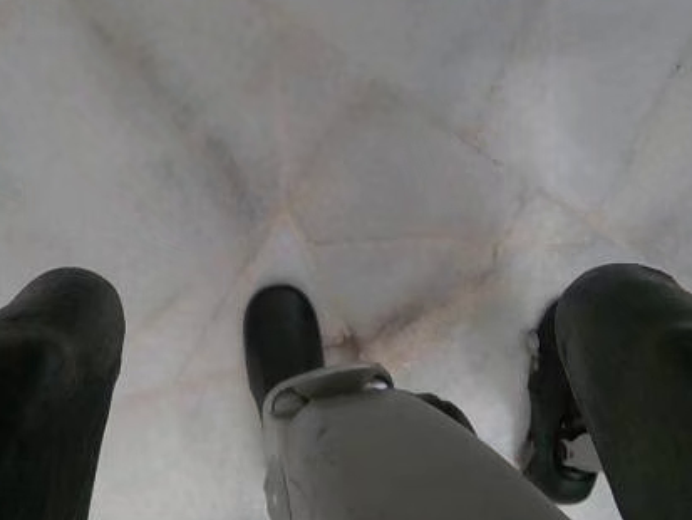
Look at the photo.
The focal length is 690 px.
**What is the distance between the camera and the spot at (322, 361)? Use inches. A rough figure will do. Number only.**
23

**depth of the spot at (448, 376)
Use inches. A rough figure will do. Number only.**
24

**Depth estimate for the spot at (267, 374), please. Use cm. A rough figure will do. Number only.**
57

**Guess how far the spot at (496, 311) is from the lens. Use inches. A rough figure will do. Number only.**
24

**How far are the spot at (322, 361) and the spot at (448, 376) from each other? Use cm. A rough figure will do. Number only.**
12

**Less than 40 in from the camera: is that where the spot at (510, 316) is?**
yes

